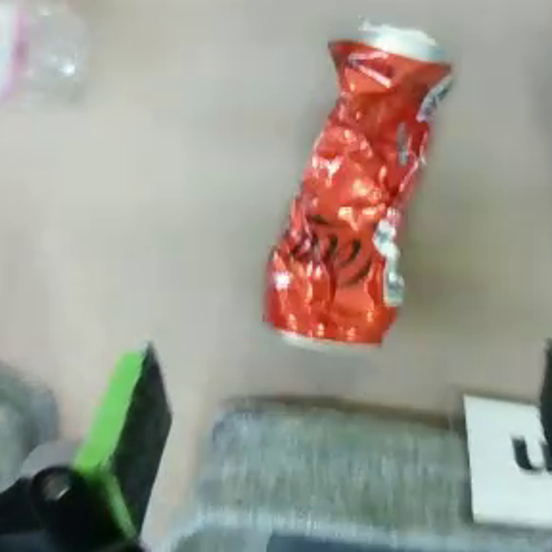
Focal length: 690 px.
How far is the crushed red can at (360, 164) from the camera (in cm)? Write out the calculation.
Actual size ~ 12.3 cm
Edges: (320, 343), (392, 27)
Size in pixels = sqrt((392 - 320)**2 + (343 - 27)**2) = 324 px
Distance = focal length * actual size / size in pixels = 690 * 12.3 / 324 = 26.2 cm
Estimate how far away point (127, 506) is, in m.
0.101
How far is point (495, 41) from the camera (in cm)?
29.6
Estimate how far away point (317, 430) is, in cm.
29.0
